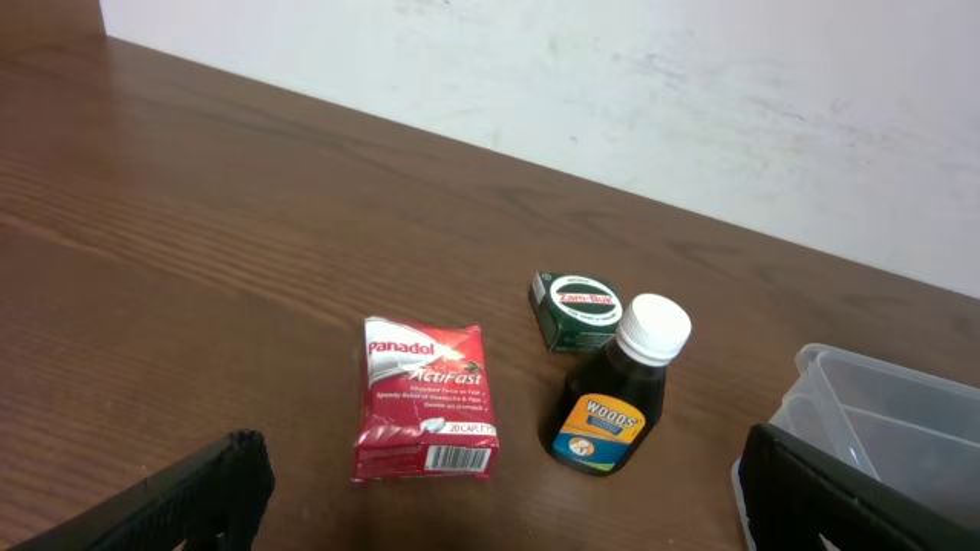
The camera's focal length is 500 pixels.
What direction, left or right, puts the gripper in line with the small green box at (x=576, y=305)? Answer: right
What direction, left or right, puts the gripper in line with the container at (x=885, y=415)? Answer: right
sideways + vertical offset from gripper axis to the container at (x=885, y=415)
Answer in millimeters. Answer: 212 mm to the right; 112 mm down
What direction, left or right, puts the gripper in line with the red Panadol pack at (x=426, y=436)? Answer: left
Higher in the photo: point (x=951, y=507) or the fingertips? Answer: the fingertips
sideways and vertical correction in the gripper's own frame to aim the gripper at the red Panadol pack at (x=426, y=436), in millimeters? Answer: 32 mm to the left; 102 mm down
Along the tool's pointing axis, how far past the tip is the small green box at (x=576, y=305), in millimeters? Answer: 243 mm
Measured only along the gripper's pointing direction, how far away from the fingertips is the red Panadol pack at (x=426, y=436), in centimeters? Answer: 10.9 cm
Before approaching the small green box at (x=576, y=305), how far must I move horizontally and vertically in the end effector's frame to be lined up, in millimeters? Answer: 60 mm to the right; 104 mm down
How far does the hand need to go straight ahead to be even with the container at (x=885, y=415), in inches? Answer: 5.3 in
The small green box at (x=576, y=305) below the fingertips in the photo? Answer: no
